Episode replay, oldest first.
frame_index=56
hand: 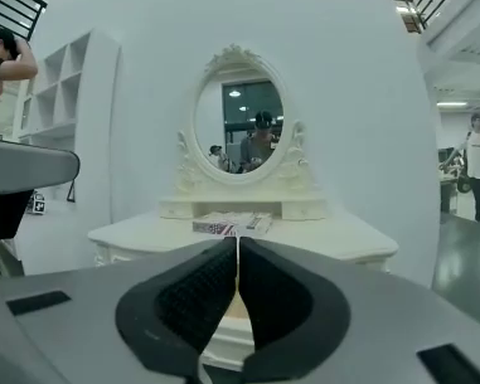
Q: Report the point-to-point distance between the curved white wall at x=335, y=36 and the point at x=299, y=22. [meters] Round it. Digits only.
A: 0.21
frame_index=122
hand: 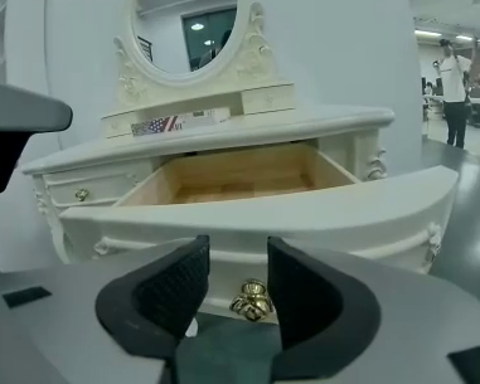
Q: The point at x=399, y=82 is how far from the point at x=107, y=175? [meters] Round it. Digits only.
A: 1.10
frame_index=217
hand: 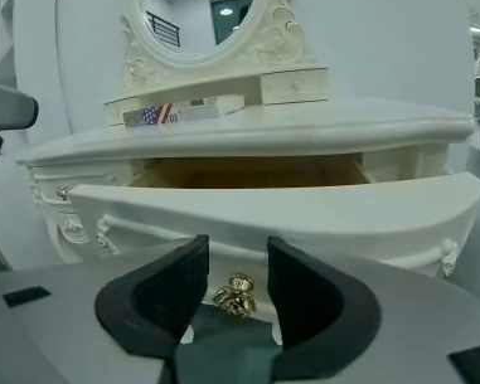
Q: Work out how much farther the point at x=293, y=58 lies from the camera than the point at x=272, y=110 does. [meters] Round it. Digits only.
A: 0.12
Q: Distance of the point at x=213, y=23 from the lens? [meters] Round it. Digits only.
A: 0.47
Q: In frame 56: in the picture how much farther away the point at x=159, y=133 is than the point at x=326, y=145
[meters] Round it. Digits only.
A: 0.16
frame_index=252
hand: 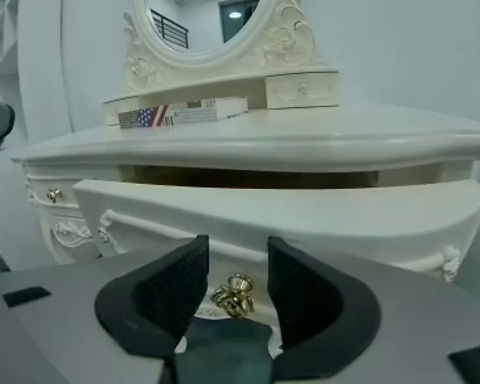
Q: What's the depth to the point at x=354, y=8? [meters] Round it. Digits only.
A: 0.33
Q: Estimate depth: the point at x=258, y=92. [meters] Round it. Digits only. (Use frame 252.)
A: 0.41
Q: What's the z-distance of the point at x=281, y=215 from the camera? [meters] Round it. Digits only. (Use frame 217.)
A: 0.11
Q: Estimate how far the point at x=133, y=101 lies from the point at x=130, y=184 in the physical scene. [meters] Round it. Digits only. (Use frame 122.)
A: 0.47
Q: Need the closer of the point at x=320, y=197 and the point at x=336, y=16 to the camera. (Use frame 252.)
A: point at x=320, y=197
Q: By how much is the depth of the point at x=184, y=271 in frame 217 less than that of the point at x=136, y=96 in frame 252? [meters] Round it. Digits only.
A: 0.39
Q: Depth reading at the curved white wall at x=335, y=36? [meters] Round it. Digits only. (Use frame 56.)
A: 0.71
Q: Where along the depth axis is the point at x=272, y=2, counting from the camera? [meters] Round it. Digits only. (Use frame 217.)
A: 0.37
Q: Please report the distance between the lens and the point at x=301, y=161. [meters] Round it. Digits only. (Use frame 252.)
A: 0.14
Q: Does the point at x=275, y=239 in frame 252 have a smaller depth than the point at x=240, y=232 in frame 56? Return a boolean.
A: true
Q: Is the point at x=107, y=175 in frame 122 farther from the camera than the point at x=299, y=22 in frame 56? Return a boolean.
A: false
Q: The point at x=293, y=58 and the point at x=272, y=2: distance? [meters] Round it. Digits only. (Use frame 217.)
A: 0.18
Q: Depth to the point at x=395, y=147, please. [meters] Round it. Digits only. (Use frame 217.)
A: 0.16
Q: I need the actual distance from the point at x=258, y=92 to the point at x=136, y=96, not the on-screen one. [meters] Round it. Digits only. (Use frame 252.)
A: 0.37
